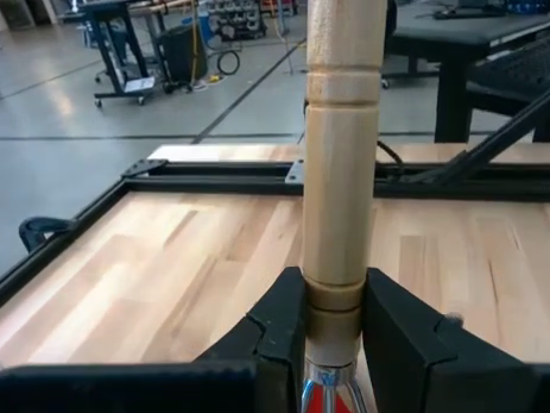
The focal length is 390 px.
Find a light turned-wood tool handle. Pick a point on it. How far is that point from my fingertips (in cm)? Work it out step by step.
Where the fingertips would meet: pixel (333, 285), depth: about 11.0 cm
Light turned-wood tool handle: pixel (346, 22), depth: about 7.7 cm
Ahead = object depth - fingertip depth = 7.7 - 11.0 = -3.3 cm
Right of the fingertips: about 0.0 cm
Down from the fingertips: about -5.8 cm
Total distance = sqrt(ahead^2 + right^2 + down^2) = sqrt((-3.3)^2 + 0.0^2 + (-5.8)^2) = 6.7 cm
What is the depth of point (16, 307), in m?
0.443
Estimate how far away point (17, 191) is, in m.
2.841
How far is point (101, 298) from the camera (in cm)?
44.1
